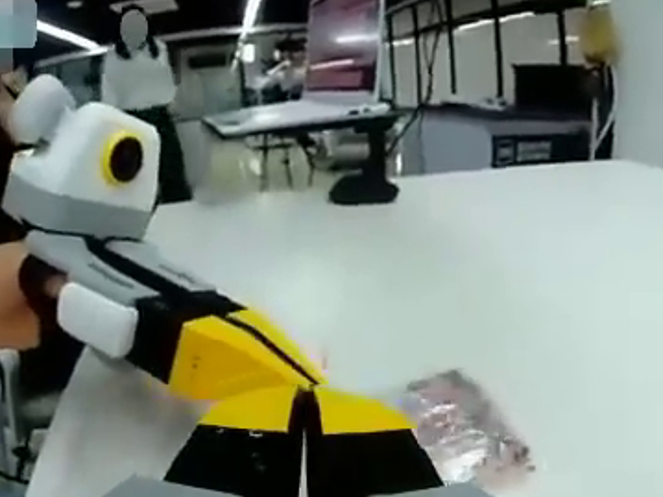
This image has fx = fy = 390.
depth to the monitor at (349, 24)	62 cm
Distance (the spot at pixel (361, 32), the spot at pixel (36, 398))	81 cm
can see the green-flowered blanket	No
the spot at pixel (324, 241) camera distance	43 cm
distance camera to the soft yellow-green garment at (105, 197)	No soft yellow-green garment in this image
